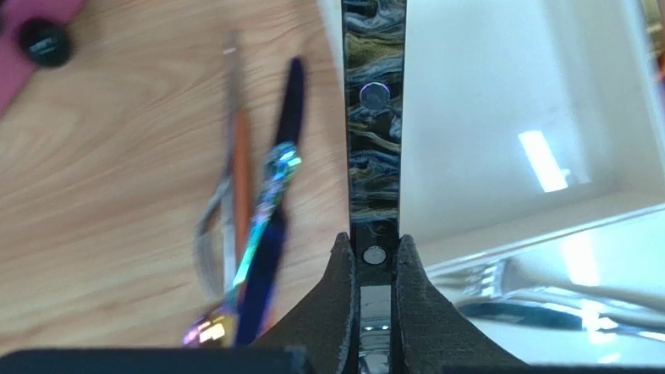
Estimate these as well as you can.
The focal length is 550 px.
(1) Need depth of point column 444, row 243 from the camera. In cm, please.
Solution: 33.4 cm
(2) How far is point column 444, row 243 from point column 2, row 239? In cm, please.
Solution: 29.2 cm
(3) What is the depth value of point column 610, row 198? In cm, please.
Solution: 31.4 cm
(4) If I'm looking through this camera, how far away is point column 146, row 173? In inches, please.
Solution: 14.6 in
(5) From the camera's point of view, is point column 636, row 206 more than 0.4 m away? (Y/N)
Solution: N
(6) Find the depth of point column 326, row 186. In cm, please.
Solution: 35.6 cm
